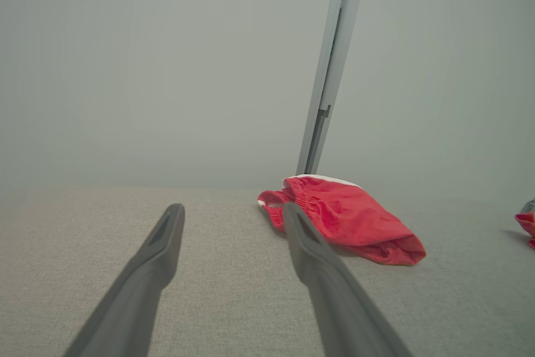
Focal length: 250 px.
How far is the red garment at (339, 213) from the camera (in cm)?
31.4
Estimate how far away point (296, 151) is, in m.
0.730
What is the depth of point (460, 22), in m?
0.615
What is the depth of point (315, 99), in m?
0.679
